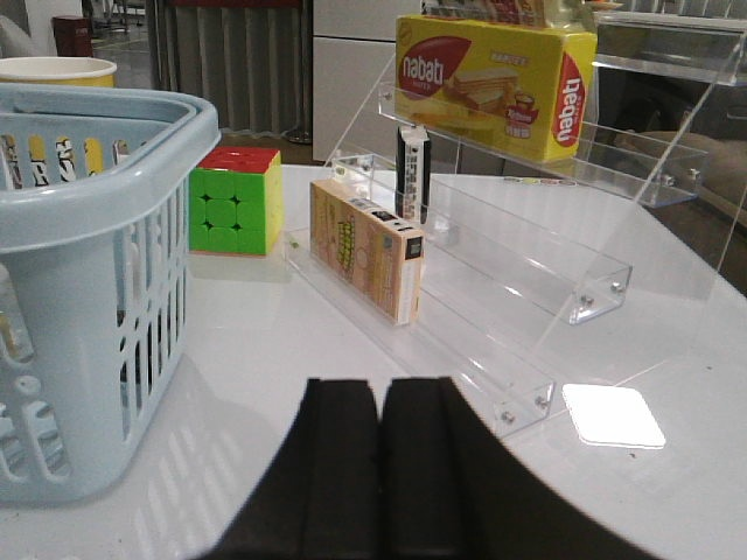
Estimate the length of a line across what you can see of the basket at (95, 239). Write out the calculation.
Physical size ≈ 25.2 cm
Edge pixels: (109, 89), (109, 484)
Size in pixels = 484 - 89 = 395 px
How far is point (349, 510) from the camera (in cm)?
7.8
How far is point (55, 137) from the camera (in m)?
0.396
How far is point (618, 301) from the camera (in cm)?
38.3
